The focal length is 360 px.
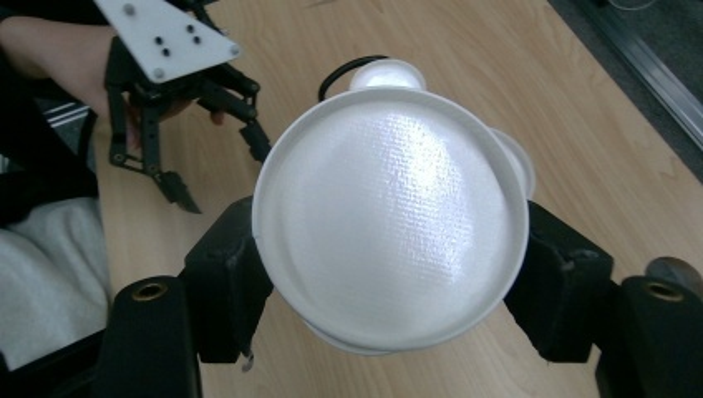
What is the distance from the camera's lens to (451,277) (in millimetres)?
76

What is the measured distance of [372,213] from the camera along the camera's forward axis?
0.080 m

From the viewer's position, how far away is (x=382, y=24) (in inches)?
18.44

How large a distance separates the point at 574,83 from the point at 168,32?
418 mm

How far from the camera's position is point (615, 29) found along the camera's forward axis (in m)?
1.247

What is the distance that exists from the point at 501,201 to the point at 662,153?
41.8cm

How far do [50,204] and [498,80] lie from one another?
21.50 inches

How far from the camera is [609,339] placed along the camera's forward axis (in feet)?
0.226

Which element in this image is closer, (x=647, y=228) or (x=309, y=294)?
(x=309, y=294)

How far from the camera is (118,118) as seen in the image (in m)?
0.251

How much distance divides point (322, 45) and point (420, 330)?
0.454 meters

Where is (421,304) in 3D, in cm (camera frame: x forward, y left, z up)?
(7.5, -1.5, -2.2)

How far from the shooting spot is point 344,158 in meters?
0.082

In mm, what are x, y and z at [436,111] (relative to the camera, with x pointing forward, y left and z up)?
(83, -20, 20)

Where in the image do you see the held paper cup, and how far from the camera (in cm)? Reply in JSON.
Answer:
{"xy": [390, 218], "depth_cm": 7.9}

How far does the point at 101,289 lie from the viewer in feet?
1.233

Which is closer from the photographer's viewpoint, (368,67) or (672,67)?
(368,67)

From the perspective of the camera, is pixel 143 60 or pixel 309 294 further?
pixel 143 60
